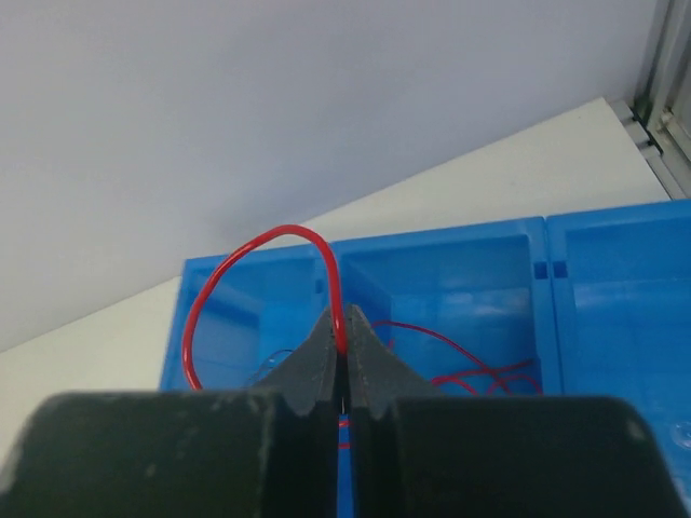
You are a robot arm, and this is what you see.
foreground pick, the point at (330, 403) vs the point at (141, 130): the point at (330, 403)
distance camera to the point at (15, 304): 54.3 cm
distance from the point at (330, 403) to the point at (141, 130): 33.9 cm
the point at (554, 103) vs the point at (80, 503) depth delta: 36.1 cm
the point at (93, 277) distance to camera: 51.8 cm
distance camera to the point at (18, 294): 52.1 cm
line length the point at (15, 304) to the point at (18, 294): 3.5 cm
